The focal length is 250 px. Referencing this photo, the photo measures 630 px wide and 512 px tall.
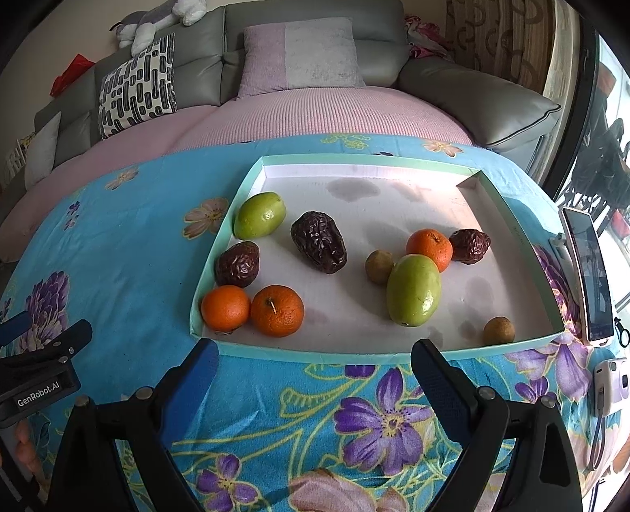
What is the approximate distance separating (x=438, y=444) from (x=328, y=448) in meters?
0.073

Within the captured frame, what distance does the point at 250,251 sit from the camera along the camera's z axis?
188 mm

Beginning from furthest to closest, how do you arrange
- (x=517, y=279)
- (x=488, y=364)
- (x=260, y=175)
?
(x=260, y=175) → (x=517, y=279) → (x=488, y=364)

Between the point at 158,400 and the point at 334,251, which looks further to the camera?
the point at 334,251

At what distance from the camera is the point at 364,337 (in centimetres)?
16.6

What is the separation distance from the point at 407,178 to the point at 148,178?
1.367ft

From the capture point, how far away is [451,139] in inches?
17.84

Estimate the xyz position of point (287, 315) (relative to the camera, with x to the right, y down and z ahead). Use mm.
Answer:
(-18, 38, 154)

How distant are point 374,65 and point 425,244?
36.94 inches

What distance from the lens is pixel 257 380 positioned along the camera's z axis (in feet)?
0.490

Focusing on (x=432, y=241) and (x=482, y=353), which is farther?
(x=432, y=241)

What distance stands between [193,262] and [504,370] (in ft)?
0.960

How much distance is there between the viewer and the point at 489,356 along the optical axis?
14.7 centimetres

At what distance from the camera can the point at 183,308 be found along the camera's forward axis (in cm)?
18.6

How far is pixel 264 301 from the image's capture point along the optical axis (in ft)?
0.517

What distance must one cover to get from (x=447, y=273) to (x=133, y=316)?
0.289 m

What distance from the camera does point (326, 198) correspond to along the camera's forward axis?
269 millimetres

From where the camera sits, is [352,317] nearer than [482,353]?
No

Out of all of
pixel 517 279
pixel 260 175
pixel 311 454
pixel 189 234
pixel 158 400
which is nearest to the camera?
pixel 158 400

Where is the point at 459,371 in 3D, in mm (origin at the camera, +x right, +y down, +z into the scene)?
(53, 42, 73)

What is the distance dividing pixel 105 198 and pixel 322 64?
0.700 meters

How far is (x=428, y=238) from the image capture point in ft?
0.590

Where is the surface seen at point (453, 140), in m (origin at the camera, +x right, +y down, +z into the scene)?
(0.312, -0.267, 0.453)
